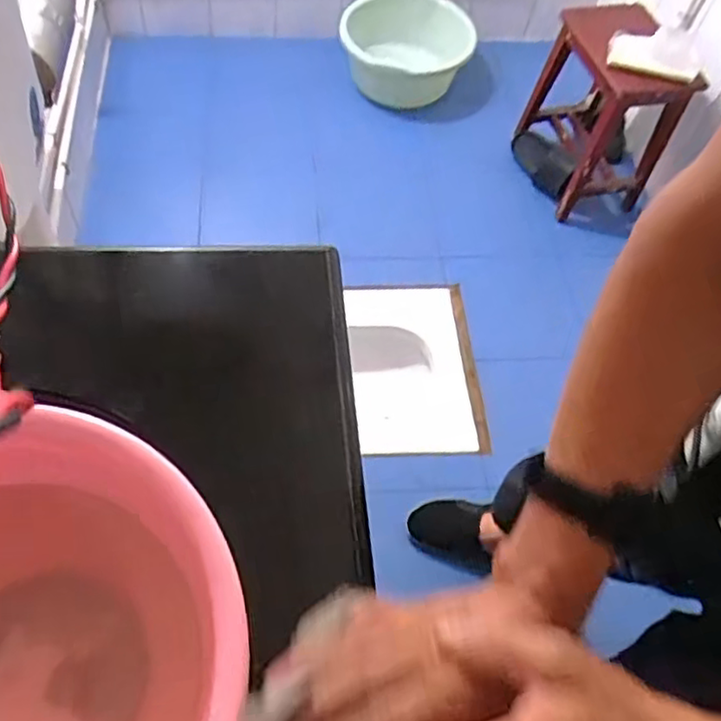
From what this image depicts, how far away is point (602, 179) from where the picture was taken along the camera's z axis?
1582mm

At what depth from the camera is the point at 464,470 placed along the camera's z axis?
1.29 meters

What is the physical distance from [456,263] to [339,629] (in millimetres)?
1262

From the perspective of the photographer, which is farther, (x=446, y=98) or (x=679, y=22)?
(x=446, y=98)

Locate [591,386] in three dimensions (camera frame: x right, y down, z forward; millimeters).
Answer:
(127, 14, 366)

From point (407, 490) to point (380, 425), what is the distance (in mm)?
293

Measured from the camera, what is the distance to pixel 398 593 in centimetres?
122.7

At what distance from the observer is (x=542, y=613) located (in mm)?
379

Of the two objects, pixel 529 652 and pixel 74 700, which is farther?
pixel 74 700

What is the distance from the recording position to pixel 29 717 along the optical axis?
1.429 feet

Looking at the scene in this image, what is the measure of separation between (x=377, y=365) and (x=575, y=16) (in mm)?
910

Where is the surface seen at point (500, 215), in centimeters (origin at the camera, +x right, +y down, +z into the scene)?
(35.1, -36.7, 166.1)

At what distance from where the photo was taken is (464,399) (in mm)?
1570

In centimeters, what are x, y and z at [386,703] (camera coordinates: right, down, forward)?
(1.4, 18.6, 35.0)

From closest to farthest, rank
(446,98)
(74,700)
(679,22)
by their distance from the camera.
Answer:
(74,700), (679,22), (446,98)

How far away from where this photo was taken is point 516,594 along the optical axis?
1.271 ft

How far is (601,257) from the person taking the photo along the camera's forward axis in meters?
1.60

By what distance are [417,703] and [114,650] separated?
0.27 metres

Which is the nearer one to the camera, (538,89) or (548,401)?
(548,401)

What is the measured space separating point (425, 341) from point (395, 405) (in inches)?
6.68

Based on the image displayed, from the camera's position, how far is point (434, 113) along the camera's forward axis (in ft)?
5.97

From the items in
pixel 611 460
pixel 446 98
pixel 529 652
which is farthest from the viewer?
pixel 446 98

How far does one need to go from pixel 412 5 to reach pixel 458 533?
1400mm
